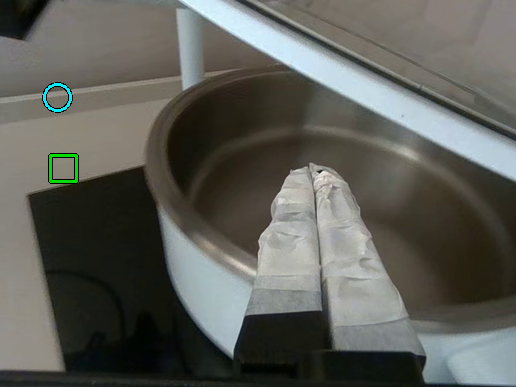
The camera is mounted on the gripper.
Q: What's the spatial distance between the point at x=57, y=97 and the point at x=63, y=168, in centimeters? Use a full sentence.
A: The distance separating the point at x=57, y=97 and the point at x=63, y=168 is roughly 15.4 cm.
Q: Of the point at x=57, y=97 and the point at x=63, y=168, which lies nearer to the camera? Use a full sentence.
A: Of the point at x=57, y=97 and the point at x=63, y=168, the one in front from the camera's view is the point at x=63, y=168.
